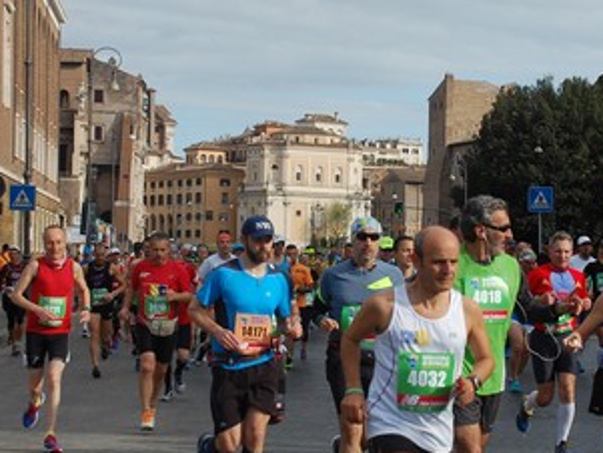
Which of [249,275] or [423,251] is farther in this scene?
[249,275]

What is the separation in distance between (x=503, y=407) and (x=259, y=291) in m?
6.49

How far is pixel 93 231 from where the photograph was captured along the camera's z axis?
2474 inches

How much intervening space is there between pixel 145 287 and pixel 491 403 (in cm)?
685

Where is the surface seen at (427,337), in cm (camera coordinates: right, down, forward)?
(52, 46, 567)

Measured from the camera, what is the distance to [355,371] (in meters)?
5.84

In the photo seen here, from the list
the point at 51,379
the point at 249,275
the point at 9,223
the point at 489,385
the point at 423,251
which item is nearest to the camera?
the point at 423,251

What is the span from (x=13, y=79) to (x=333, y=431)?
153ft

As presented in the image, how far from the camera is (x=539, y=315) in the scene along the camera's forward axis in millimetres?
9099

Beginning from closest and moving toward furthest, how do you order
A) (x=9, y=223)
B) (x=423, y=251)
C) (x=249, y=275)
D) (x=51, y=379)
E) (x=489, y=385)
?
(x=423, y=251)
(x=489, y=385)
(x=249, y=275)
(x=51, y=379)
(x=9, y=223)

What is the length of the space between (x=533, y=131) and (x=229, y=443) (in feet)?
200

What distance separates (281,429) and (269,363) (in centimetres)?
385

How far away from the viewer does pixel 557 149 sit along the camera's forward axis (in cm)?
6681

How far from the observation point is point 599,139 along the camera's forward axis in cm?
6741

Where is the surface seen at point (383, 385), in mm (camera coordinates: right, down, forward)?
(342, 663, 5707)

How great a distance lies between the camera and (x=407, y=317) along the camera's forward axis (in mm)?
5717

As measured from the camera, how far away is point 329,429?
12343mm

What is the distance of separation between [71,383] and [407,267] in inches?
318

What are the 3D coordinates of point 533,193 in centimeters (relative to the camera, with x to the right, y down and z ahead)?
(559, -80, 3297)

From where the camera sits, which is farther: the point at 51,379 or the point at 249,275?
the point at 51,379

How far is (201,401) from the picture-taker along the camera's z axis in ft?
49.5

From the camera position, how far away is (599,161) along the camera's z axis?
67.1m
